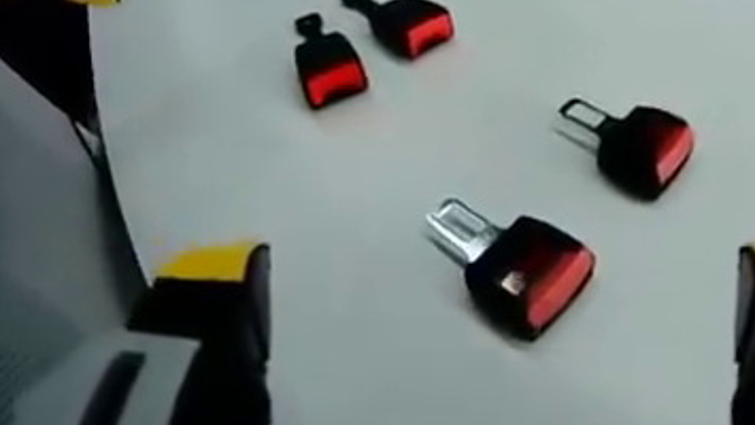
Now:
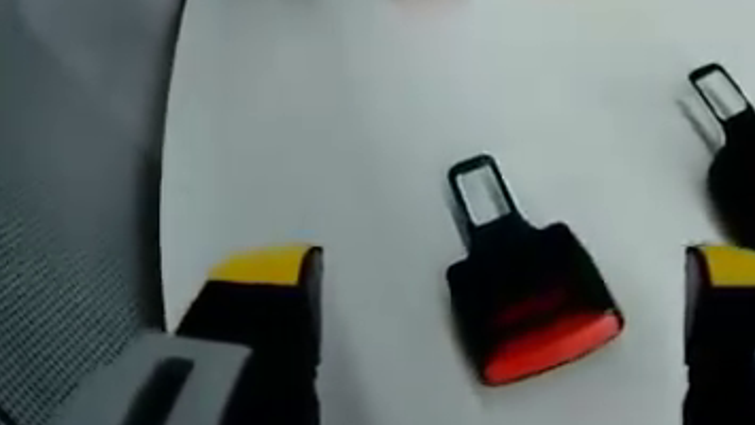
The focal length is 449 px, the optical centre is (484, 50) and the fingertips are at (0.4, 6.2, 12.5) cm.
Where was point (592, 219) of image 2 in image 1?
[536, 215]
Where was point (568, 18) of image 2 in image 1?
[458, 101]
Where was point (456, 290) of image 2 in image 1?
[470, 286]
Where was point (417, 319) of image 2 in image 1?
[447, 320]
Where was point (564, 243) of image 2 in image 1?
[532, 225]
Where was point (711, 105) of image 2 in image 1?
[581, 122]
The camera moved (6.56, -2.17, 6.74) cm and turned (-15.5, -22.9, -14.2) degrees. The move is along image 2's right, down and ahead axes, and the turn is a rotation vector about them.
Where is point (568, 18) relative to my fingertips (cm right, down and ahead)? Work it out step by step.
In image 1: (458, 101)
Lens distortion: small
Without the rotation = (458, 101) rotated by (15.5, 22.9, 14.2) degrees = (646, -7)
Disparity in x = 646 - 568 = 78 px
Pixels from centre = 646 - 484 = 162 px
Depth = (focal length · move right - pixels from centre · move ahead) / disparity = (449 · 6.56 - 162 · 6.74) / 78 = (2945.44 - 1091.88) / 78 = 1853.56 / 78 = 23.8 cm
Right of the camera = (x - centre x) · depth / focal length = (568 - 484) · 23.8 / 449 = 4.5 cm
Down from the camera = (y - centre y) · depth / focal length = (18 - 50) · 23.8 / 449 = -1.7 cm
From the fingertips = (right, down, depth) - fingertips = (4.5, -1.7, 23.8) - (0.4, 6.2, 12.5) = (4.1, -7.9, 11.3) cm
Between the fingers? no
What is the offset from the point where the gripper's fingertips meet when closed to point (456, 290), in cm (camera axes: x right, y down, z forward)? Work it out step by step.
In image 1: (470, 286)
Lens distortion: large, but it has little effect on this depth
Without the rotation = (470, 286) rotated by (15.5, 22.9, 14.2) degrees = (607, 166)
Disparity in x = 607 - 456 = 151 px
Pixels from centre = 607 - 484 = 123 px
Depth = (focal length · move right - pixels from centre · move ahead) / disparity = (449 · 6.56 - 123 · 6.74) / 151 = (2945.44 - 829.02) / 151 = 2116.42 / 151 = 14.0 cm
Right of the camera ≈ -1.0 cm
Down from the camera ≈ 8.3 cm
From the fingertips = (right, down, depth) - fingertips = (-1.0, 8.3, 14.0) - (0.4, 6.2, 12.5) = (-1.4, 2.1, 1.5) cm
Between the fingers? no
